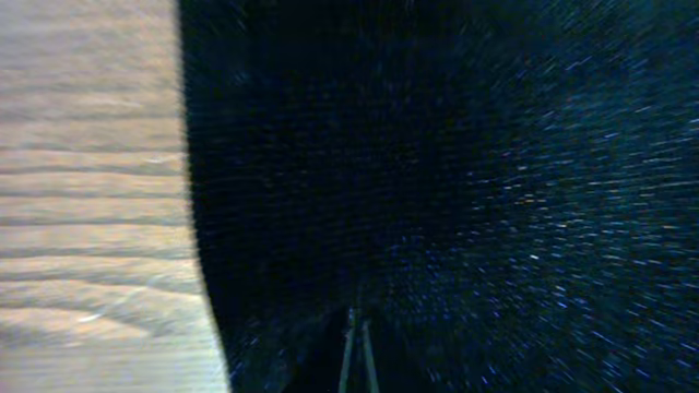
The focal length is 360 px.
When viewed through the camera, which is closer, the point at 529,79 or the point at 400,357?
the point at 400,357

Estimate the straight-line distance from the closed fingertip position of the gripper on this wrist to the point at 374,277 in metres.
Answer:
0.04

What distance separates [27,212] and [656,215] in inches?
9.53

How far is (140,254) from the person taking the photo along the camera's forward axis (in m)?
0.14

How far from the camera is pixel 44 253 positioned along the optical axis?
0.14 meters

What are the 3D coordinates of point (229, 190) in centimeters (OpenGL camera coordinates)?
(-4.6, 0.3, -13.3)

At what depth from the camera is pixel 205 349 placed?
14.0cm

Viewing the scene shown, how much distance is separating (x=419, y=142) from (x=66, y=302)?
15.2 centimetres

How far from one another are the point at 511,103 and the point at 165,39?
128 mm

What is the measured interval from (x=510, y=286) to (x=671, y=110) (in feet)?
0.29

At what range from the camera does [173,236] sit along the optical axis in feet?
0.44

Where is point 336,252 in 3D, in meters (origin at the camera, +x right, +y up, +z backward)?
(-0.006, -0.021, -0.136)

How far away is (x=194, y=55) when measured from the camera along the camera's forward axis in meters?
0.13

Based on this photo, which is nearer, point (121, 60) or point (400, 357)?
point (400, 357)

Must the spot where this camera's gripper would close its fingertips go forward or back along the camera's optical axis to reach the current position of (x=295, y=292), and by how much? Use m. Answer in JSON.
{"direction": "forward", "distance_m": 0.041}

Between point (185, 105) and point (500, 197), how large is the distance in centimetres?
12.2

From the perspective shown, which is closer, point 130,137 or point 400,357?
point 400,357

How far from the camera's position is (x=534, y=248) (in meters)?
0.14

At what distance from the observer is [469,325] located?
14.0cm

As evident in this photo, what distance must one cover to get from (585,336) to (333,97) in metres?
0.14

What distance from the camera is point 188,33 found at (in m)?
0.13

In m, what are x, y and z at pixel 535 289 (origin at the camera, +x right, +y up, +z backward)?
(0.072, -0.036, -0.139)

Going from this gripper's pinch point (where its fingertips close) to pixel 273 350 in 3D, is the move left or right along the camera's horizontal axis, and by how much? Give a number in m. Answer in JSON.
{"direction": "left", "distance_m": 0.030}

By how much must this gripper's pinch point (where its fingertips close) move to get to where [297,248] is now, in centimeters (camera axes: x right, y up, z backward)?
(-2.0, 1.4, -4.0)

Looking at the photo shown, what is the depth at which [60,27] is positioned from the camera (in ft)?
0.42
